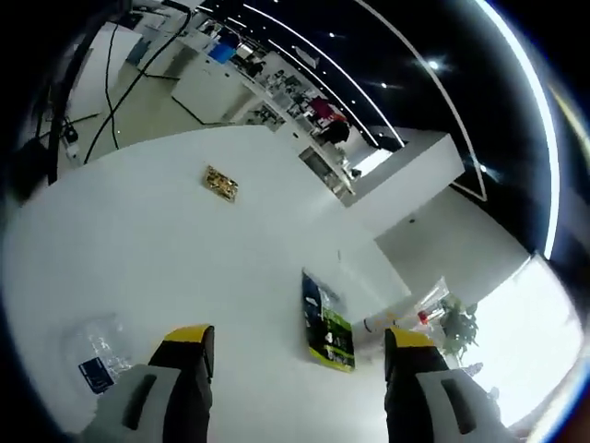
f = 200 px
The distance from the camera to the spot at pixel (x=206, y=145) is 31.2 centimetres.
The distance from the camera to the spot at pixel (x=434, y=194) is 235.4 centimetres.
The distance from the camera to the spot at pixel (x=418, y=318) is 27.5 centimetres.
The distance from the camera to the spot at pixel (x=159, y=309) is 12.0 centimetres.
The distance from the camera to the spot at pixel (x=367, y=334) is 28.7 centimetres.
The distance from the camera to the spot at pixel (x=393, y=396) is 6.2 centimetres.
